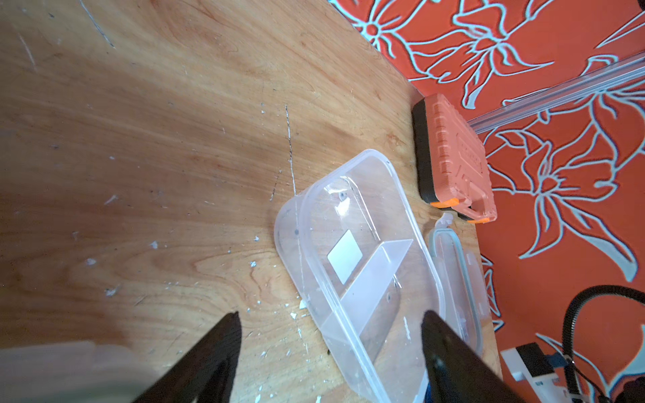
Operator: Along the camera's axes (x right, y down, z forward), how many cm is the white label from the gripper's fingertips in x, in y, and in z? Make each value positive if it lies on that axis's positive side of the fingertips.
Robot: 2.2, 1.1, 14.9
